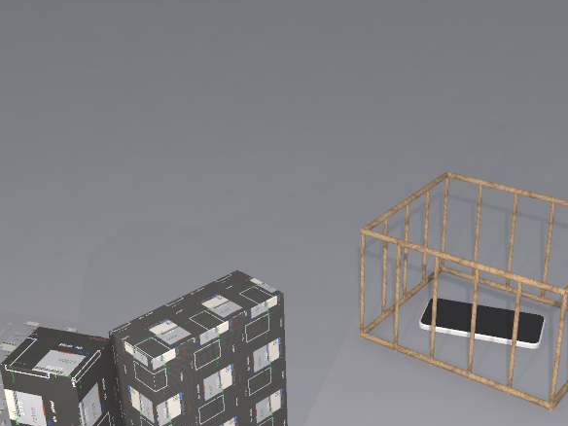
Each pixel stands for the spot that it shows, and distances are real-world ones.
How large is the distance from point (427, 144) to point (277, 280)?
1.929 feet

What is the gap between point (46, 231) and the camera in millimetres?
1447

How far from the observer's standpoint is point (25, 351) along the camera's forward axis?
772mm

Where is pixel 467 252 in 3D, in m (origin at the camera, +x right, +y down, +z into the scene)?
(0.273, 0.059, 1.348)

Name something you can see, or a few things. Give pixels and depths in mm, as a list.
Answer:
- phone (486,323): 1157 mm
- box (202,395): 822 mm

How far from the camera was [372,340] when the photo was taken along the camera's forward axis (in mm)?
1136

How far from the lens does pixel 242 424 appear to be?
87.5 cm

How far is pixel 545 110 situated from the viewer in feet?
6.242

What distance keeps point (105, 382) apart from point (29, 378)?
68mm

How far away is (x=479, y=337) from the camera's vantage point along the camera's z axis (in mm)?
1136

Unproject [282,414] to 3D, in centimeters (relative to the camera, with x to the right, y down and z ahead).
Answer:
(-0.1, 20.6, 91.7)

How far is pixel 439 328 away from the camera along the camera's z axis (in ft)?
3.779

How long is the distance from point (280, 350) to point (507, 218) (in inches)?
26.83

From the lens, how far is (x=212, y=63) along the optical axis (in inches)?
90.18
